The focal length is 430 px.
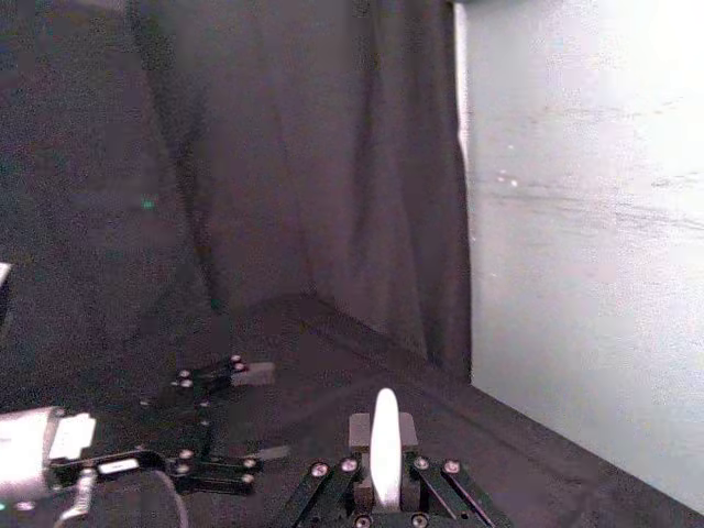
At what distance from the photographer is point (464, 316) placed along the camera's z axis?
87.3 cm

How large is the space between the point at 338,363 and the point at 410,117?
45.4cm

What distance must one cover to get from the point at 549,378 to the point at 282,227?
0.563 metres

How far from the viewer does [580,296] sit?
69.3cm

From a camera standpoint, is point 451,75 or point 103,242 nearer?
point 103,242

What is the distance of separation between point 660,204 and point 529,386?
1.366ft

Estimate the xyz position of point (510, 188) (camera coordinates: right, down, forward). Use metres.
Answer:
(0.276, -0.132, 0.749)

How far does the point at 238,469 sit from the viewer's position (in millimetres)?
283

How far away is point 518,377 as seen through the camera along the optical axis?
2.780 feet

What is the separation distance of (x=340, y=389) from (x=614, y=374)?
18.00 inches

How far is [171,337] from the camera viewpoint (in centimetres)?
72.5

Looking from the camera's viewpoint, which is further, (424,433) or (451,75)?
(451,75)

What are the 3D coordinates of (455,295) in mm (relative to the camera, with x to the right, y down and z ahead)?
(206, 61, 856)

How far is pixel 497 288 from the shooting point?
832mm

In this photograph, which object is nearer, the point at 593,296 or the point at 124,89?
the point at 124,89

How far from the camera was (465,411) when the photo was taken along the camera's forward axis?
1.514 ft

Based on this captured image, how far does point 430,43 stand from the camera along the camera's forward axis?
0.726 metres

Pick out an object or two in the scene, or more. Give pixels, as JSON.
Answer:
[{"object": "spoon", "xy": [384, 446]}]
